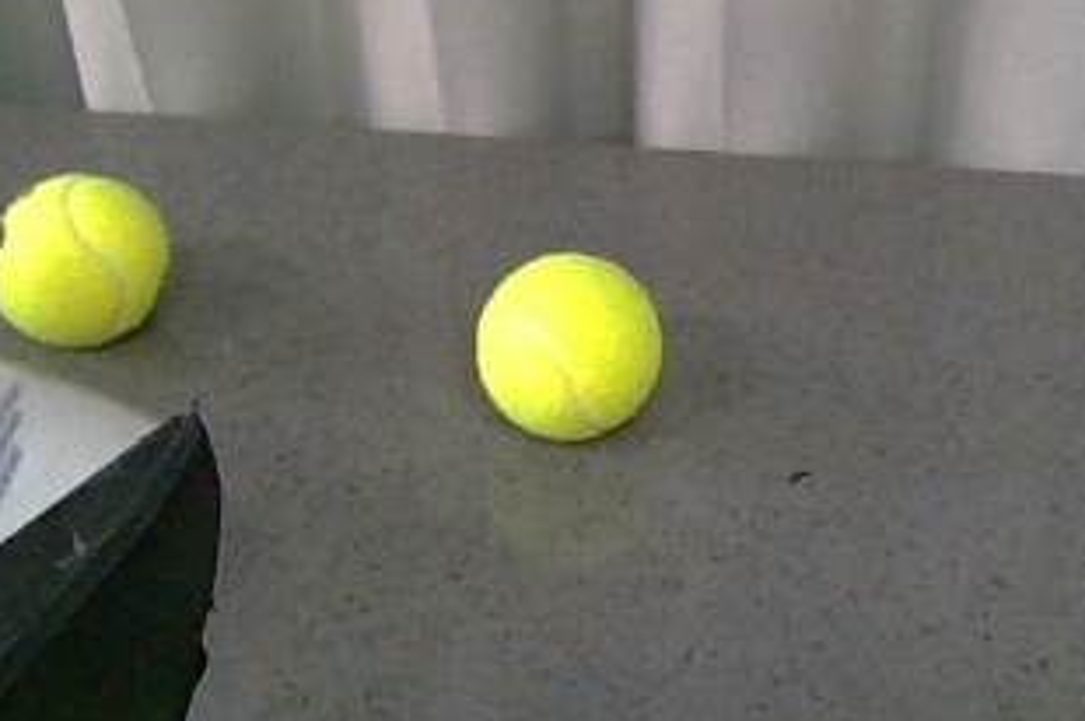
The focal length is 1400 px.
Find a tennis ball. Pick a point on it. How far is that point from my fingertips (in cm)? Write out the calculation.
Where the fingertips would meet: at (772, 466), depth ~ 10.0 cm
Tennis ball: at (75, 250), depth ~ 53.8 cm
Ahead = object depth - fingertip depth = 53.8 - 10.0 = 43.8 cm
Right of the fingertips ~ -23.5 cm
Down from the fingertips ~ 1.5 cm
Total distance = sqrt(ahead**2 + right**2 + down**2) = sqrt(43.8**2 + (-23.5)**2 + 1.5**2) = 49.7 cm
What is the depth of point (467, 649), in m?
0.441
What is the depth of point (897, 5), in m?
0.712
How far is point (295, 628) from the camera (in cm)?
44.7
